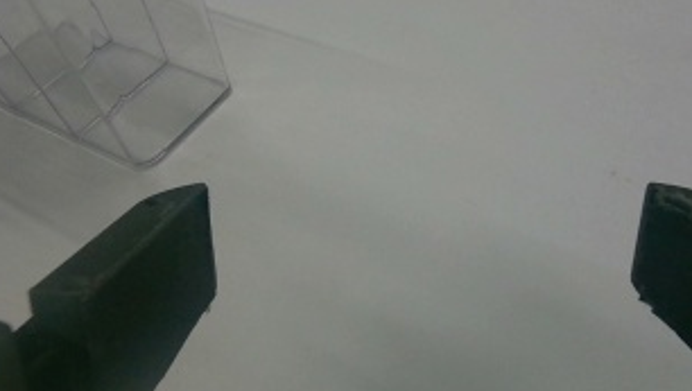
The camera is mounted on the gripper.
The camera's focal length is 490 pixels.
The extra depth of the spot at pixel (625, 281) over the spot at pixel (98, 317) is 99 mm.
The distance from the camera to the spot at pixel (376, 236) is 179 mm.
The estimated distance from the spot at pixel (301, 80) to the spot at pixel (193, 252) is 168 mm.
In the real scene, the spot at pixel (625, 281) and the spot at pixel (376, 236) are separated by 86 mm, point to point.
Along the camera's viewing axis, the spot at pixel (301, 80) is 235 mm out.
